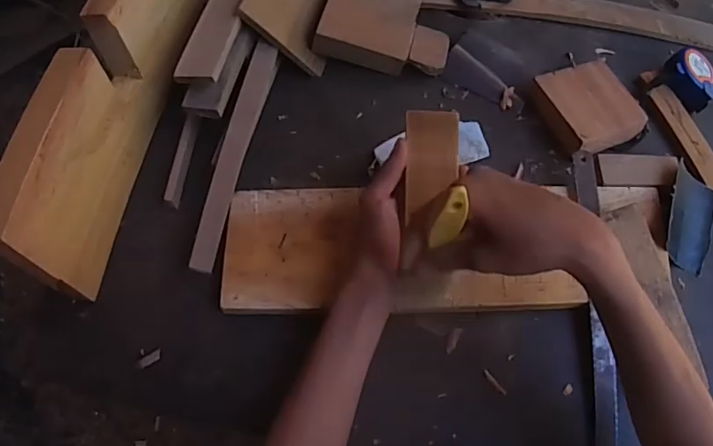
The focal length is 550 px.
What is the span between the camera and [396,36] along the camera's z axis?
56.4cm

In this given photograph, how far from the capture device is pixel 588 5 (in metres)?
0.606

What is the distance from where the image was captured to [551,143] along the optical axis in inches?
20.76

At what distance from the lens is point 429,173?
422 millimetres

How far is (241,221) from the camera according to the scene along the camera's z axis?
0.487 metres

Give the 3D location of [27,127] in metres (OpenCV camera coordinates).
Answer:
(-0.269, -0.080, 0.382)

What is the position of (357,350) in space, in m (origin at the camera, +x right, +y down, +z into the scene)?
(0.000, 0.096, 0.404)

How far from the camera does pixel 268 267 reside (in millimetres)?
468

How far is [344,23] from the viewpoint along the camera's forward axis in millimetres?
555

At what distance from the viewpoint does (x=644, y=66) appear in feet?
1.855

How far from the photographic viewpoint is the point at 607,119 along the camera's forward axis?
0.501 meters

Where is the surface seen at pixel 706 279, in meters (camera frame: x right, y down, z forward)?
(0.346, 0.052, 0.458)
